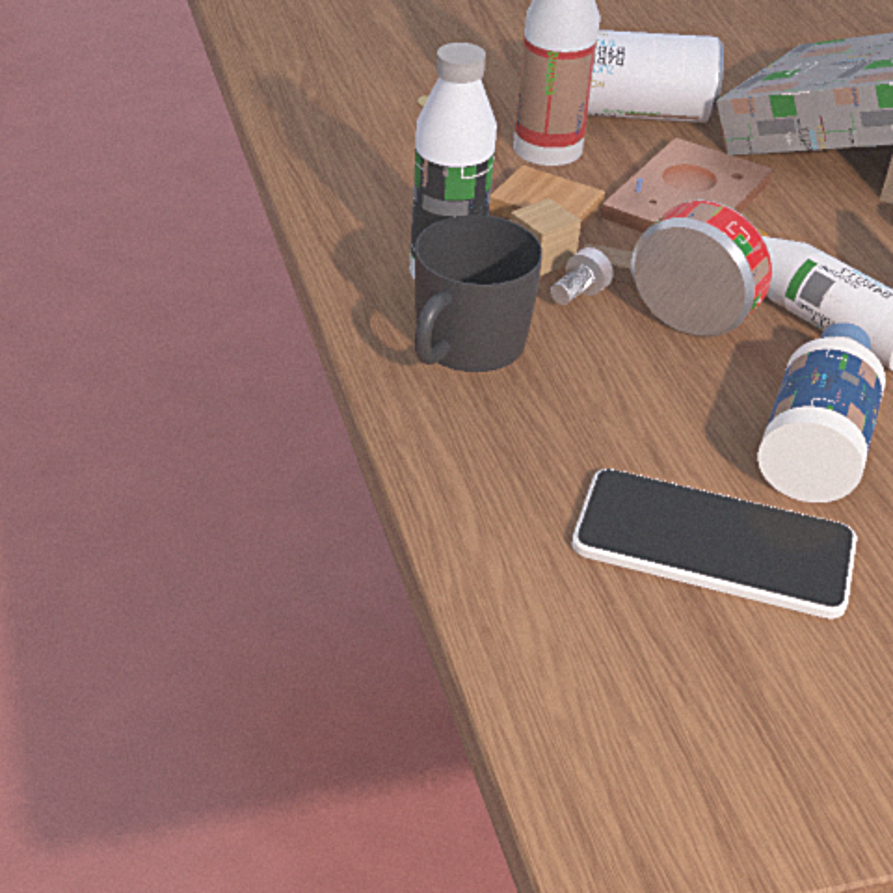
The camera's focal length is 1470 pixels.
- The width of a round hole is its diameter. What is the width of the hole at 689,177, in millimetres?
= 40
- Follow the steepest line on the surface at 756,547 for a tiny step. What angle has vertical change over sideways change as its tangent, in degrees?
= 0
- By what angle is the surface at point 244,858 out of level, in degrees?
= 0
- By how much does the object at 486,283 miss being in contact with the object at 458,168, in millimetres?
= 16
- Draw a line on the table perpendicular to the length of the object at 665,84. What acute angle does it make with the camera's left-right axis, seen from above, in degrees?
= 89
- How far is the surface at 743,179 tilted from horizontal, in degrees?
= 1
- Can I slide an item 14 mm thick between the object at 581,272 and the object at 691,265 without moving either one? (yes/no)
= Yes
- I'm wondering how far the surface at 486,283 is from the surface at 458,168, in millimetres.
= 81
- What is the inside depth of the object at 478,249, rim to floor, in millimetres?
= 66
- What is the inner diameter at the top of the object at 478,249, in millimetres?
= 77
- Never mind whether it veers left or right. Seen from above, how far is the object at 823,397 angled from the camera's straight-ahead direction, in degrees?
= 18
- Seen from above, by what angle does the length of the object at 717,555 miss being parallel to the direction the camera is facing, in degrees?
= 76
